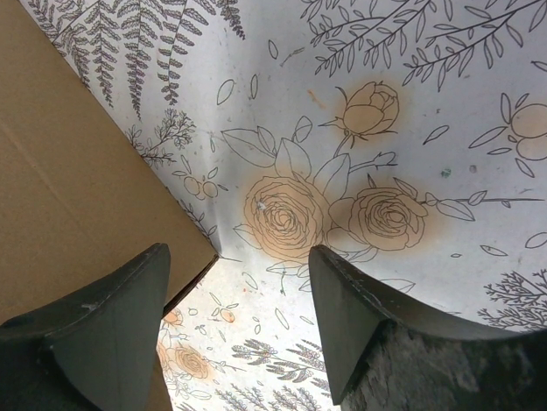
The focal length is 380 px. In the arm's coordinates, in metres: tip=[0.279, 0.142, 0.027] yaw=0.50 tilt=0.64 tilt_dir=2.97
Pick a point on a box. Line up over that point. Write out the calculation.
Box: at (19, 201)
Going straight down, the gripper lands at: (266, 224)
Gap right in the picture ≈ -0.062 m
Gap up in the picture ≈ 0.026 m
Picture right, in the arm's axes = (cos(yaw), sin(yaw)) = (cos(0.50), sin(0.50)) = (0.878, 0.479)
Picture up, in the arm's axes = (-sin(yaw), cos(yaw)) = (-0.479, 0.878)
Move = gap right · picture right + gap up · picture up = -0.062 · (0.878, 0.479) + 0.026 · (-0.479, 0.878) = (-0.067, -0.007) m
Goal = tip + move = (0.279, 0.142) + (-0.067, -0.007) = (0.212, 0.135) m
Distance to move = √((-0.067)² + (-0.007)²) = 0.067 m
Lined up already (within 0.02 m)? 0.067 ≥ 0.02, so no
